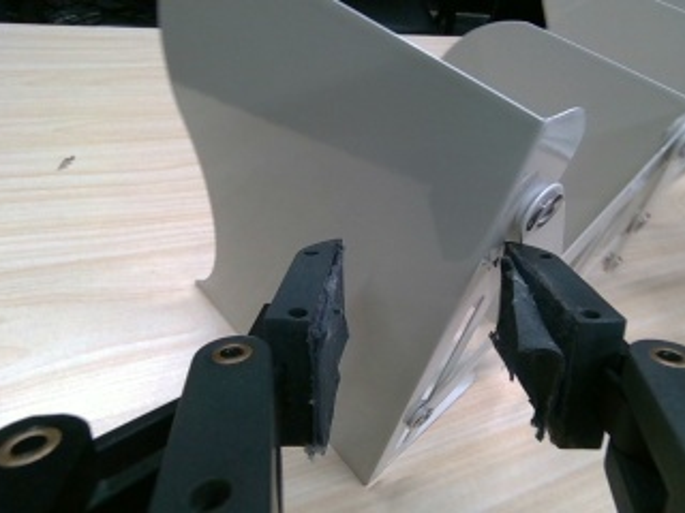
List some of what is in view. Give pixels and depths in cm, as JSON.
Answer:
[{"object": "end plate", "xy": [360, 180], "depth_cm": 10.9}]

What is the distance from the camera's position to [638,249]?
0.327 meters

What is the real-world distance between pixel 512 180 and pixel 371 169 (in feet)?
0.112

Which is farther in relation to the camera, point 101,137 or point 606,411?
point 101,137

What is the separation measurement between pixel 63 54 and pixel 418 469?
1.420 feet

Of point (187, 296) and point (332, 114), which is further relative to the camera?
point (187, 296)

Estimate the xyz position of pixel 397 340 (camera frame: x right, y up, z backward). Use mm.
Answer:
(15, -23, -128)

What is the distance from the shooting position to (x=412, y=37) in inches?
22.39

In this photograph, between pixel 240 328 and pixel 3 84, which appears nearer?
pixel 240 328

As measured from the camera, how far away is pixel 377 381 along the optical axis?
149 millimetres

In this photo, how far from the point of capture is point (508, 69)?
0.555ft

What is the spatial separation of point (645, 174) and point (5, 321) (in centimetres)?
29.4

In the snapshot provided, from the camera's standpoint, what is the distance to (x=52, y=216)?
28.2 centimetres

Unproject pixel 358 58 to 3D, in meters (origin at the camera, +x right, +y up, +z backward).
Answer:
(0.003, 0.041, -0.095)

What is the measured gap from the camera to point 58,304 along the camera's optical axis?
0.242 metres

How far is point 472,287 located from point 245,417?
62 mm

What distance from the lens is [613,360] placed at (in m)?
0.066

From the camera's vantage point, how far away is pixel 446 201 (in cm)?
9.3
